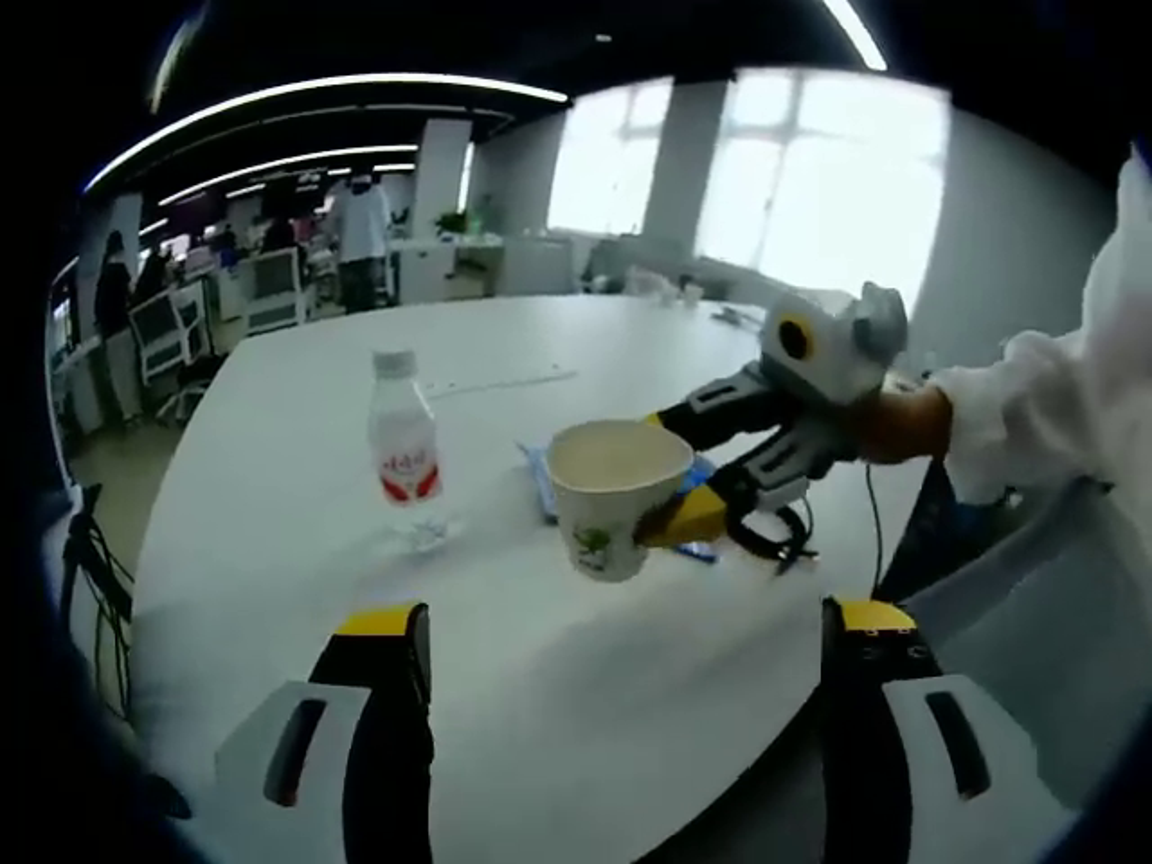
the paper cup seen at (612, 497) major axis length: 92 millimeters
the table seen at (594, 720) to the paper cup seen at (612, 497) dist: 161 millimeters
